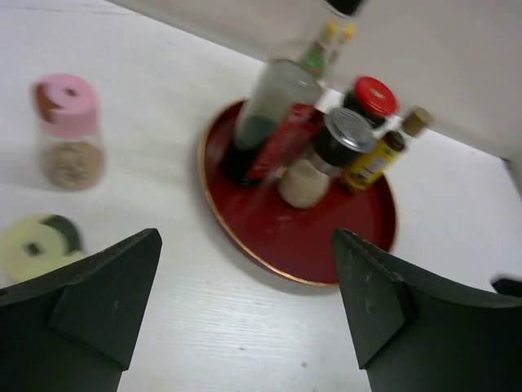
- lateral correction for the pink-capped bottle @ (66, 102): left
- TCP advance needed to reach the pink-capped bottle: 142 millimetres
